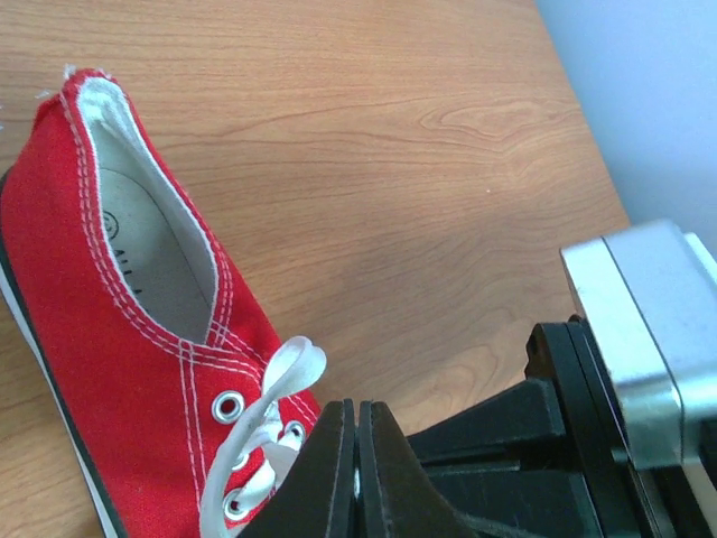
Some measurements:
Give me the range from the camera to the surface at column 301, row 281. From the lens, the surface at column 301, row 281 is about 23.4 centimetres away.
how far away is the surface at column 25, row 178 from the camera in this shot The distance from the camera to the surface at column 25, row 178 is 12.4 centimetres.
What depth would a depth sensor at the camera report for the surface at column 40, row 307? The depth at the surface at column 40, row 307 is 12.9 centimetres.
